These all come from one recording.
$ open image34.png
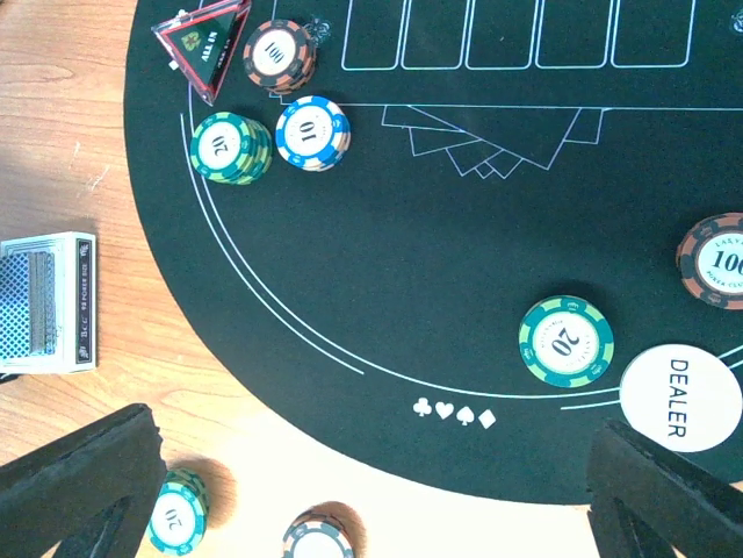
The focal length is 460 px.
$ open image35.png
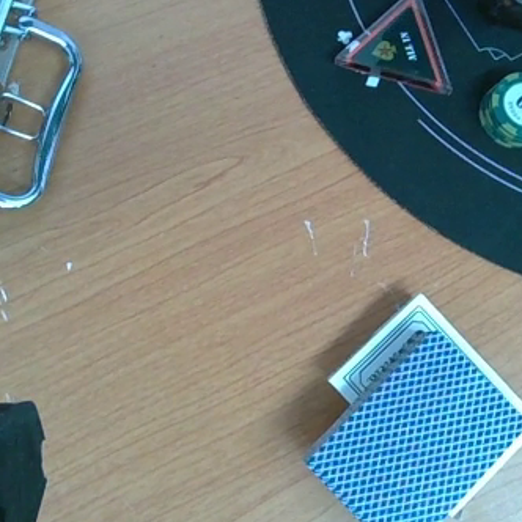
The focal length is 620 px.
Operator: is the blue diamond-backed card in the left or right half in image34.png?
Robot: left
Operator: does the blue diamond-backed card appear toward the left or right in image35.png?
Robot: right
